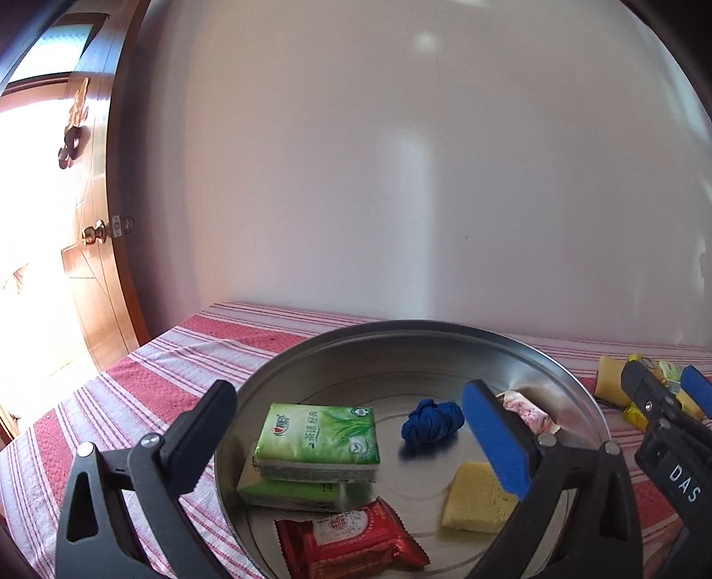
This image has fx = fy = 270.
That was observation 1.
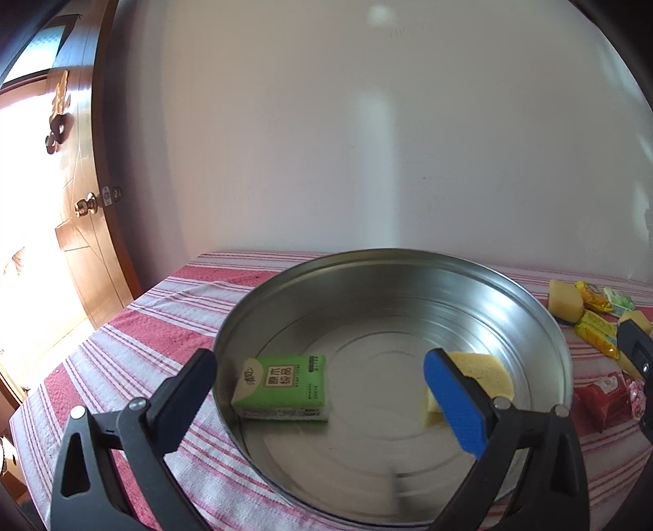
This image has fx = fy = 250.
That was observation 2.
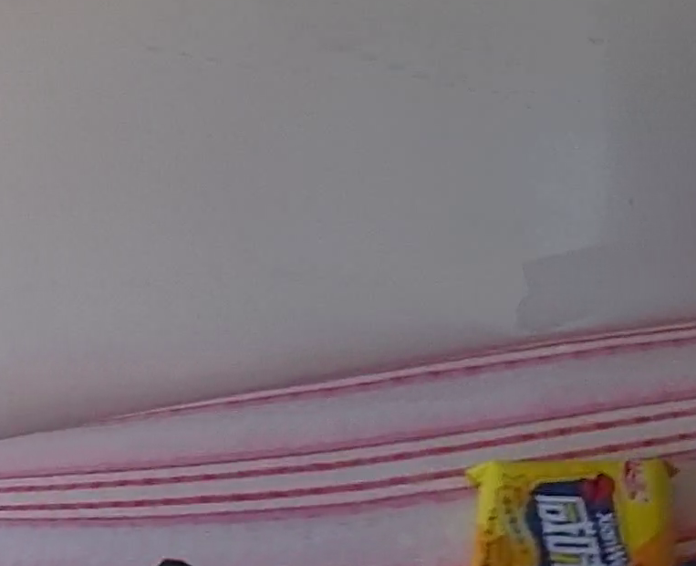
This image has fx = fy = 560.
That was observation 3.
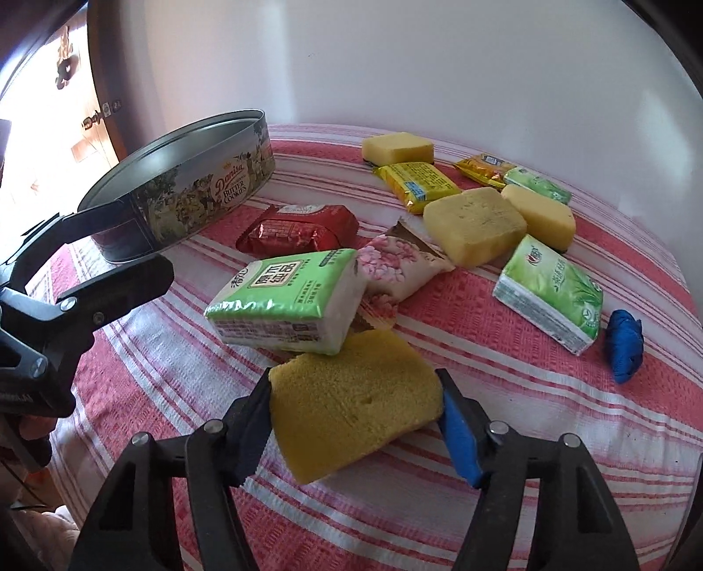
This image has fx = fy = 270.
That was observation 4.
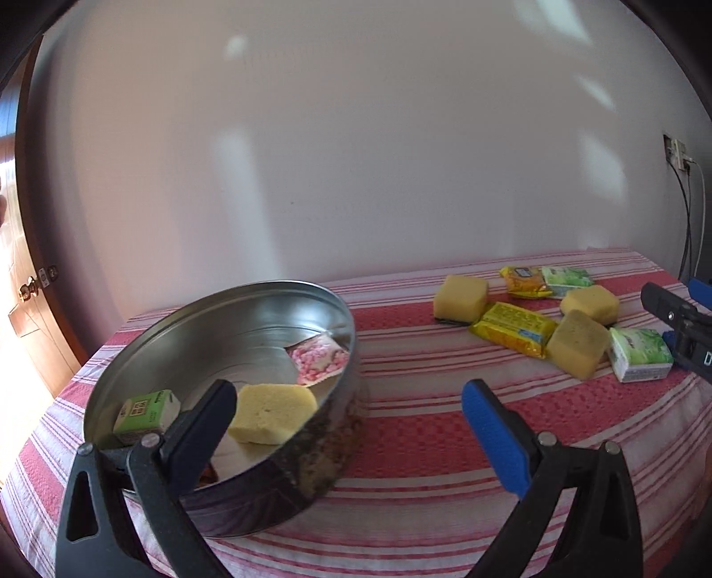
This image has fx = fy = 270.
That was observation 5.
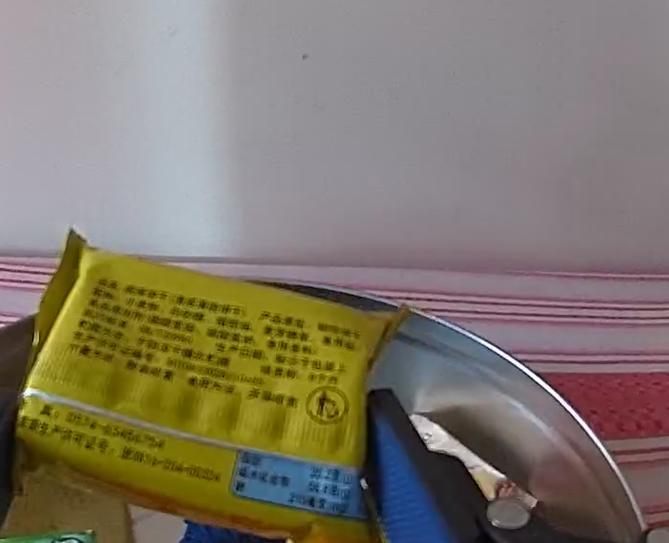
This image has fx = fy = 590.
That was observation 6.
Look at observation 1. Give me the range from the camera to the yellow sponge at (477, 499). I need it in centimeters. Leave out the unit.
11.9

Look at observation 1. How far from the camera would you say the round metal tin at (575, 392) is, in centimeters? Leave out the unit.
14.6

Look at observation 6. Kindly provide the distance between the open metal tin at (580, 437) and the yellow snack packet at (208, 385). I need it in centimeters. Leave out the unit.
13.6

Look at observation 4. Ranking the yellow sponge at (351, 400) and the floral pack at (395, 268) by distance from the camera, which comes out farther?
floral pack

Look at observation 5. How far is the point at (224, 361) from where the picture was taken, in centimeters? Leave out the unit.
27.8

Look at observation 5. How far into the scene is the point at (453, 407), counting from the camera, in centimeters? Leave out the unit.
18.1

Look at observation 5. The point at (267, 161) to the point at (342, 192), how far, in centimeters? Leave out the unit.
12.5

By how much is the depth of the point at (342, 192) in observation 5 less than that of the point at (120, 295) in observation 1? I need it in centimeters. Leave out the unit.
13.3

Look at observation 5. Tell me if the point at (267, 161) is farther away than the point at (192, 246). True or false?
false

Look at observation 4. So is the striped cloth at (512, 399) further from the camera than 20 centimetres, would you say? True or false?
false

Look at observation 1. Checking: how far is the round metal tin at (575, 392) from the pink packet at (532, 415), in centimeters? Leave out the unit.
4.1

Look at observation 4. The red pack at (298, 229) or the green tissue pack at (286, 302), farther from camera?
red pack

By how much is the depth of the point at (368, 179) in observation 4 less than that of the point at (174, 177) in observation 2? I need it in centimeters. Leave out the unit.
22.4

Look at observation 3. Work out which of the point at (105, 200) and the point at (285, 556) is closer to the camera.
point at (285, 556)

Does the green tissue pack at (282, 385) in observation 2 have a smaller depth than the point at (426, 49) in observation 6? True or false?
true

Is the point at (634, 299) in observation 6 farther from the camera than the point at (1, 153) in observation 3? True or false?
true

